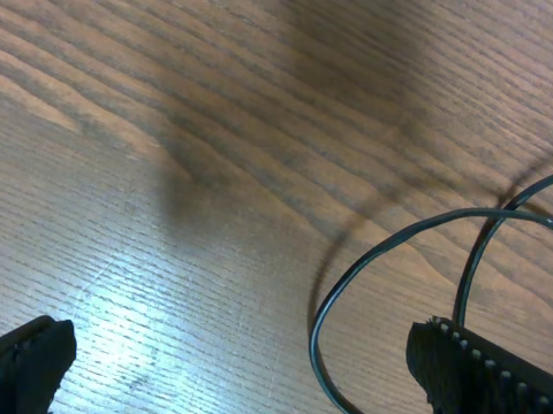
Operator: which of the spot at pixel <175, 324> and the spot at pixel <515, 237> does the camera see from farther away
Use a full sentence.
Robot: Between the spot at pixel <175, 324> and the spot at pixel <515, 237>, the greater distance from the camera belongs to the spot at pixel <515, 237>.
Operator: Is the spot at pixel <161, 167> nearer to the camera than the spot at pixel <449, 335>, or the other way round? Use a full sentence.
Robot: Comparing the spot at pixel <449, 335> with the spot at pixel <161, 167>, the nearer to the camera is the spot at pixel <449, 335>.
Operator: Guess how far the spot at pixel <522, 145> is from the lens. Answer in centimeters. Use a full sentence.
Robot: The camera is separated from the spot at pixel <522, 145> by 22.2 cm.
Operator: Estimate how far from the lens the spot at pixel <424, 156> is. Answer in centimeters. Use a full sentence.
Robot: The spot at pixel <424, 156> lies at roughly 21.2 cm from the camera.
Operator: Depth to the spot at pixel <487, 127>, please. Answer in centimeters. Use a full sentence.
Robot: The z-distance from the camera to the spot at pixel <487, 127> is 21.8 cm.
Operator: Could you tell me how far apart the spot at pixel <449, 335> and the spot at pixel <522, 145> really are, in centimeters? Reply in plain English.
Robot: Straight-line distance, the spot at pixel <449, 335> to the spot at pixel <522, 145>: 17.7 cm.
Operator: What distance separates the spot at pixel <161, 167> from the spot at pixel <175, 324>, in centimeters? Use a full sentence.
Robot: The vector from the spot at pixel <161, 167> to the spot at pixel <175, 324> has a length of 8.3 cm.
